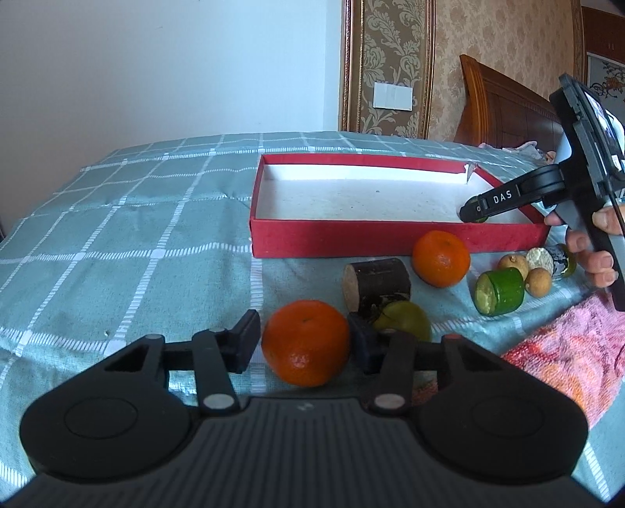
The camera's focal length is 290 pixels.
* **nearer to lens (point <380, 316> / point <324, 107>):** Point <380, 316>.
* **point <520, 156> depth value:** 0.740 metres.
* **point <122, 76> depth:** 0.608 metres.
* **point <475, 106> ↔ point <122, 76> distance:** 1.298 metres.
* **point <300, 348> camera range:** 0.119 metres.
